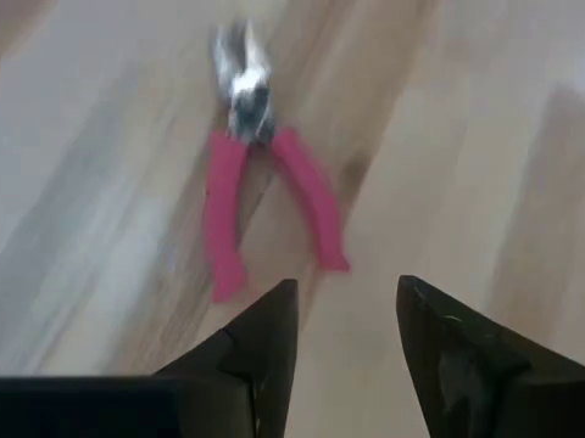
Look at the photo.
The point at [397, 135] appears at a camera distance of 23.7cm.
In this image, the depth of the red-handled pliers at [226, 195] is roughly 20.1cm.
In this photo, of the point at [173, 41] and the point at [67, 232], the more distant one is the point at [173, 41].
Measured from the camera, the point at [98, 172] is 20.1cm away.
